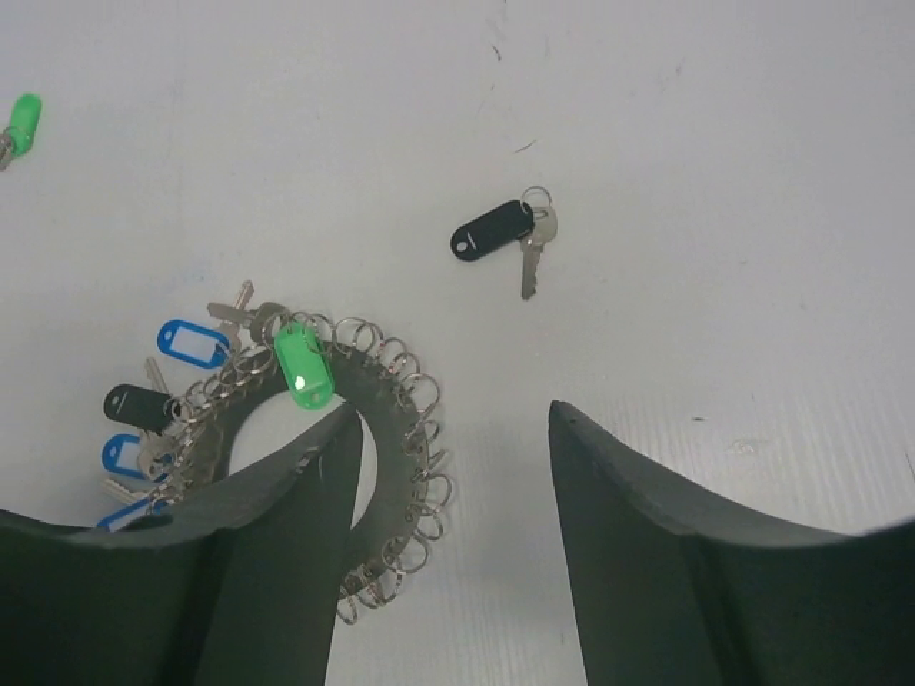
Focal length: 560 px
Relative to the green-tagged key at (303, 365), does the gripper go toward or away from it when sliding slightly left in the camera's view? toward
Suppose the frame were flipped horizontally; would the green-tagged key at (303, 365) then be rightward of the black-tagged key at (503, 225)? yes
To close the gap between the blue tag at (195, 343) and the black-tagged key at (503, 225) by moving only the black-tagged key at (503, 225), which way should the arm slide it in the image, left or right? left
Would a gripper entering from the right border of the photo reach the blue tag at (195, 343) sooner than one entering from the left border? no
